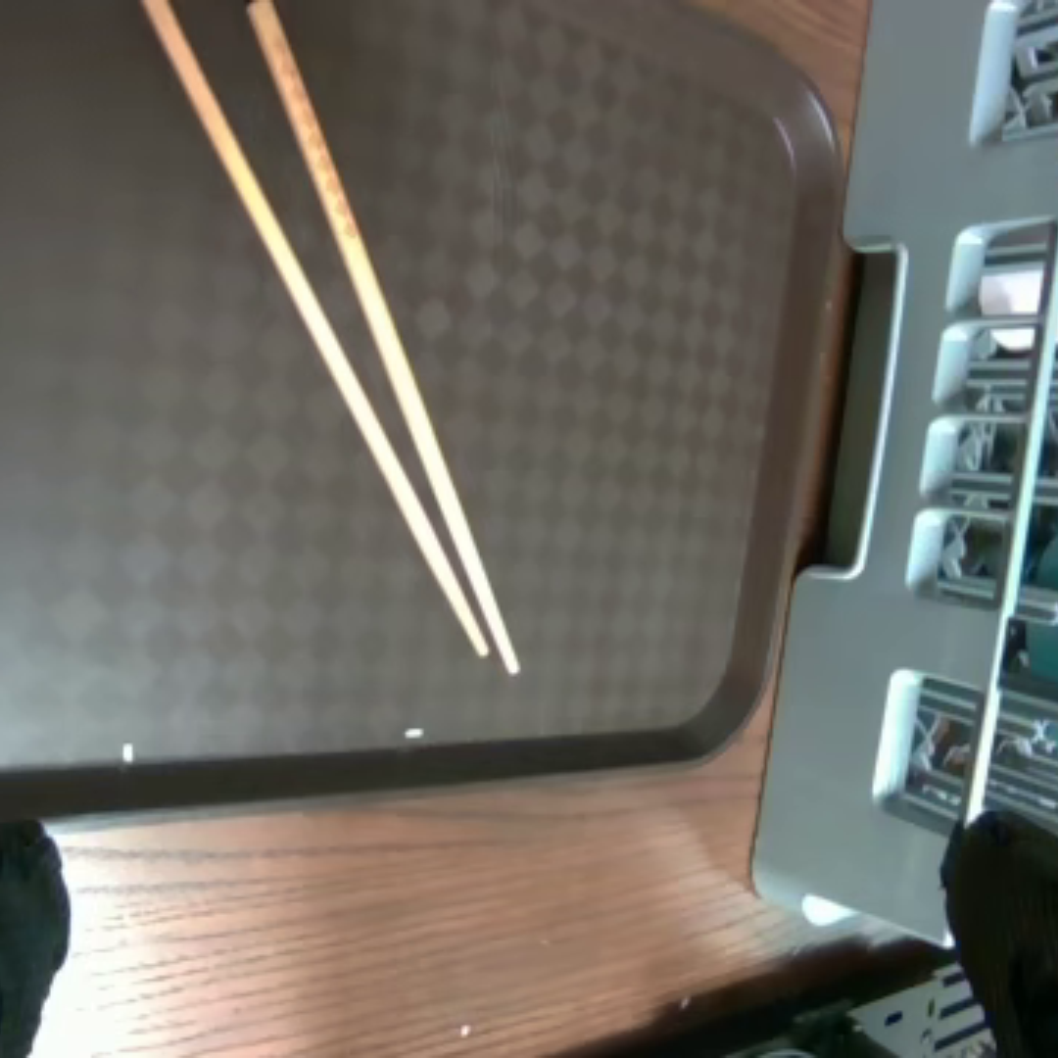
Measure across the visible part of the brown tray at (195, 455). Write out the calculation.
Real span ≈ 21.1 cm
Edges: (195, 119), (195, 806)
Span in pixels = 806 - 119 = 687 px
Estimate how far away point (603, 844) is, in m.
0.411
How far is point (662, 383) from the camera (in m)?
0.393
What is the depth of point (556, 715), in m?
0.385
